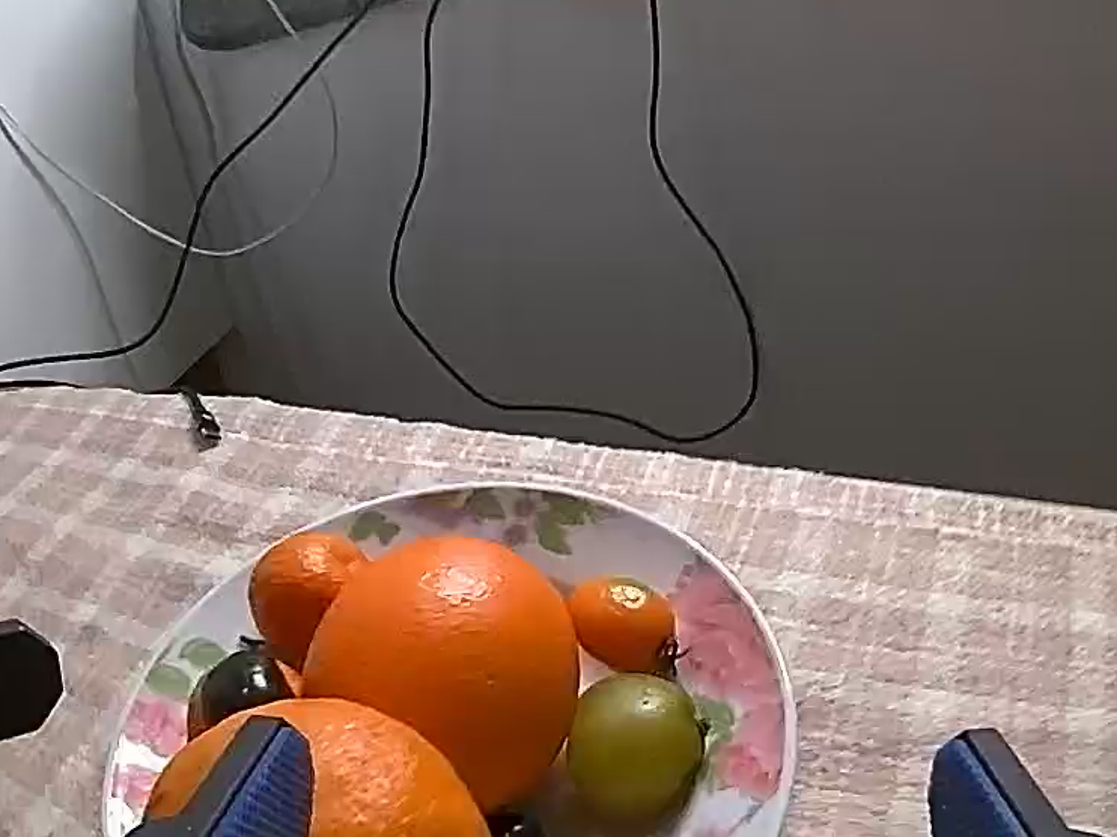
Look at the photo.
gripper opening for the green fruit at 637,744 (m)	0.032
the green fruit at 637,744 range from camera (m)	0.208
